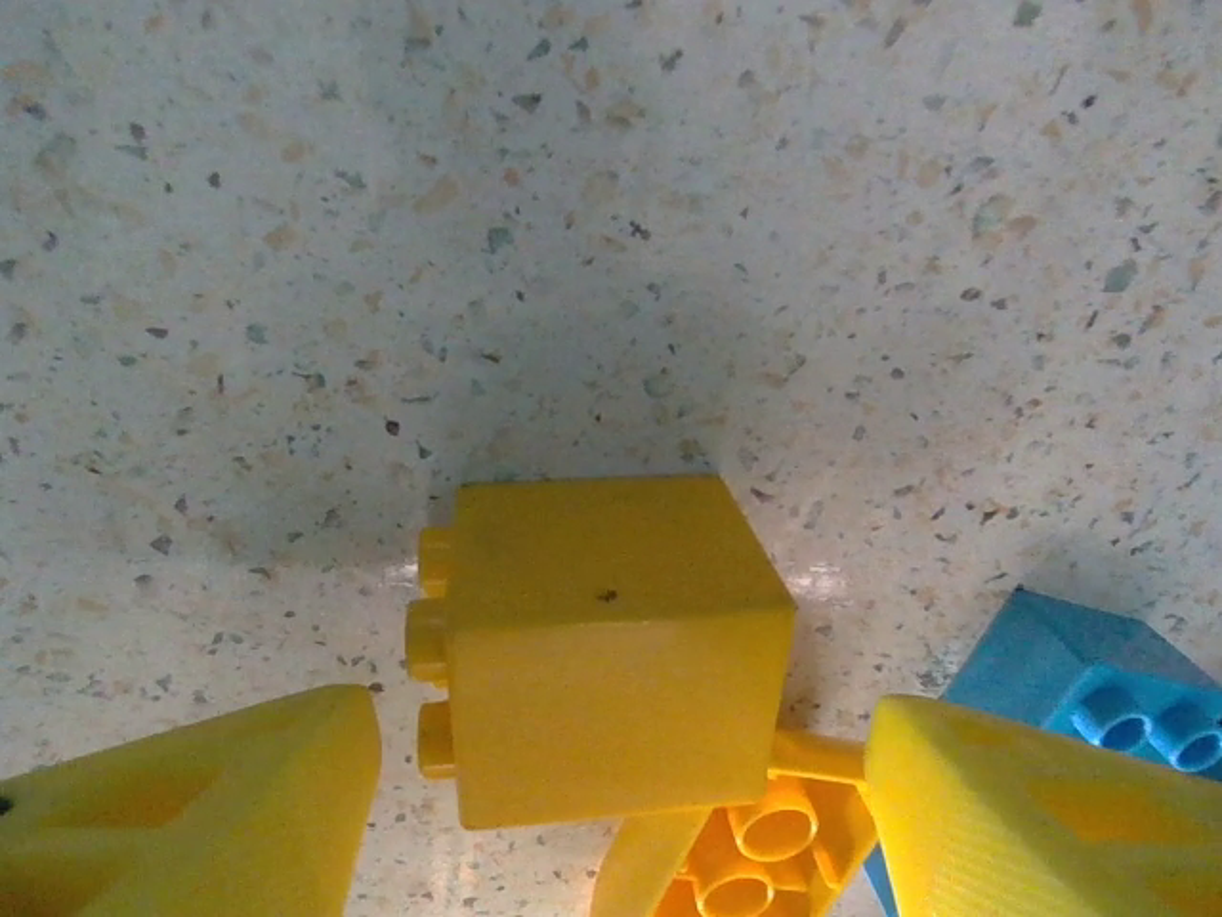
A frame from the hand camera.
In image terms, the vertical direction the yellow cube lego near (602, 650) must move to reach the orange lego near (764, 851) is down.
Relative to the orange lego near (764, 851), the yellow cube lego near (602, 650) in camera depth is closer.
